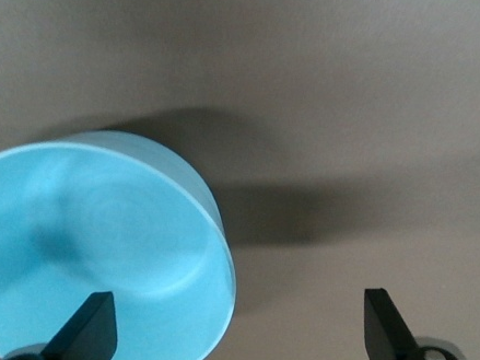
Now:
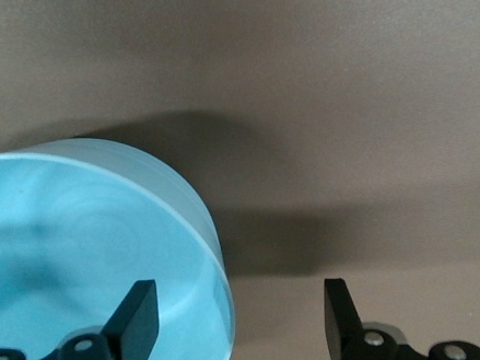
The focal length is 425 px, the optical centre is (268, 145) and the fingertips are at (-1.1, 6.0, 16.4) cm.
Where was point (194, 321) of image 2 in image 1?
[198, 293]
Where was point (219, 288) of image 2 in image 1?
[223, 262]
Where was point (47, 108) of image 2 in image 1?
[71, 105]
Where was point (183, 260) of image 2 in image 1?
[191, 237]
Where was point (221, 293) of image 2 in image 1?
[225, 267]
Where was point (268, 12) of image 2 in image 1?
[268, 13]
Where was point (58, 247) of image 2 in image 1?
[79, 226]
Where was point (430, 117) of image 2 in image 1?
[422, 104]
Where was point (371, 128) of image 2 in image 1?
[365, 115]
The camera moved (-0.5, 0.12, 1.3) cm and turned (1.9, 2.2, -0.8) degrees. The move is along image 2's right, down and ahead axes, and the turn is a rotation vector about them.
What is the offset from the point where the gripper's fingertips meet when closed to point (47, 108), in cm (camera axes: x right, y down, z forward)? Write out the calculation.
Match in image 1: (71, 105)
Lens distortion: small
Without the rotation = (71, 105) rotated by (-1.9, -2.2, 0.8) degrees = (52, 116)
Disparity in y = 116 - 108 = 8 px, too small to triangulate
Estimated depth ≈ 16.3 cm
Right of the camera = (x - centre x) * depth / focal length = (47 - 268) * 16.3 / 425 = -8.5 cm
Down from the camera = (y - centre y) * depth / focal length = (108 - 145) * 16.3 / 425 = -1.4 cm
Offset = (right, down, depth) - fingertips = (-8.5, -1.4, 16.3) - (-1.1, 6.0, 16.4) = (-7.4, -7.4, -0.1) cm
Between the fingers? no
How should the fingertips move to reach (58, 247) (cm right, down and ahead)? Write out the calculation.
Match in image 1: (79, 226)
Lens distortion: small
Without the rotation = (79, 226) rotated by (-1.9, -2.2, 0.8) degrees = (56, 239)
Disparity in y = 239 - 247 = -8 px, too small to triangulate
Estimated depth ≈ 18.6 cm
Right of the camera = (x - centre x) * depth / focal length = (58 - 268) * 18.6 / 425 = -9.2 cm
Down from the camera = (y - centre y) * depth / focal length = (247 - 145) * 18.6 / 425 = 4.5 cm
Offset = (right, down, depth) - fingertips = (-9.2, 4.5, 18.6) - (-1.1, 6.0, 16.4) = (-8.1, -1.5, 2.2) cm
Between the fingers? no
